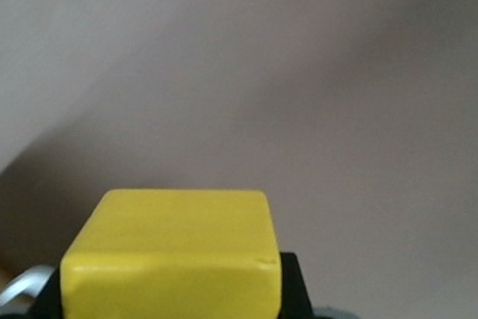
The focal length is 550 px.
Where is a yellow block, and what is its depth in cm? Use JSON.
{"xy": [170, 273], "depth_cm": 12.8}
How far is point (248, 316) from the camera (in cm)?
12.9
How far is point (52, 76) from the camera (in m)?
0.473
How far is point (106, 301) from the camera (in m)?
0.128
